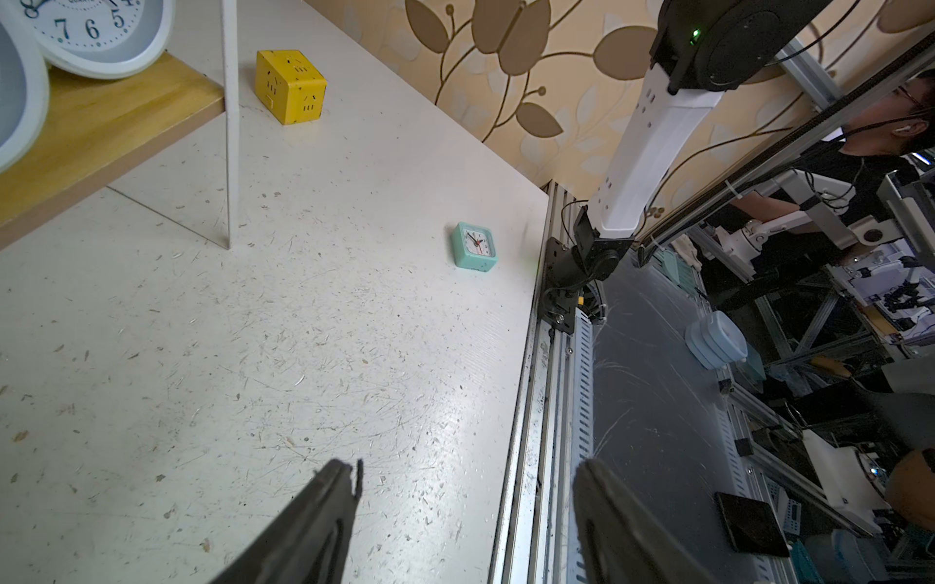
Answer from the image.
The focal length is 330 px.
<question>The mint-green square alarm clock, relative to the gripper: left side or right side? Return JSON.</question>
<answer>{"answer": "right"}</answer>
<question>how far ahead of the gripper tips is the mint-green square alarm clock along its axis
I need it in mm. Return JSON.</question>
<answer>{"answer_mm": 400}</answer>
